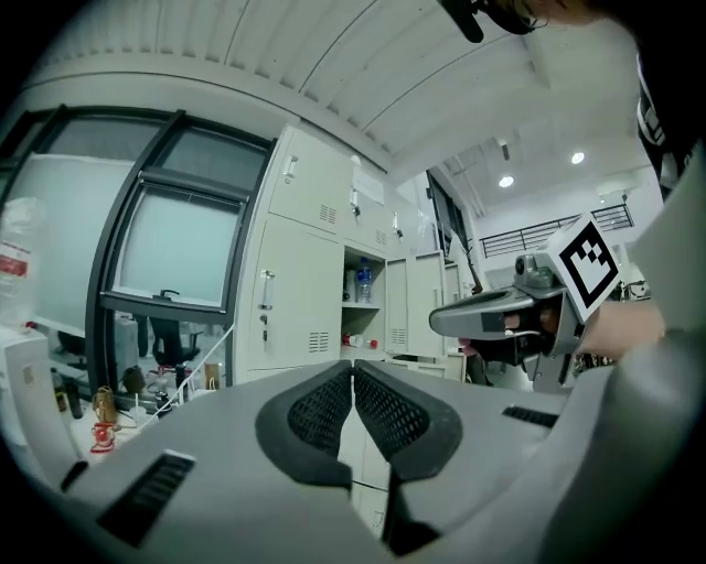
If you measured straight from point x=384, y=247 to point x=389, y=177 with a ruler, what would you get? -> ~1.51 metres
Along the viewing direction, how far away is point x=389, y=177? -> ~1.80 metres
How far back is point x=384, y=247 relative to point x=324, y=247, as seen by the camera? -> ~0.21 metres
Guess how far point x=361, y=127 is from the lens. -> ~1.39 metres
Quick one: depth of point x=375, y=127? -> ~1.38 metres
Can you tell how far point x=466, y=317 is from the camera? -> ~0.14 metres
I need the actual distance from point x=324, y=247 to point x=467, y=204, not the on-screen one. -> ~6.67 metres
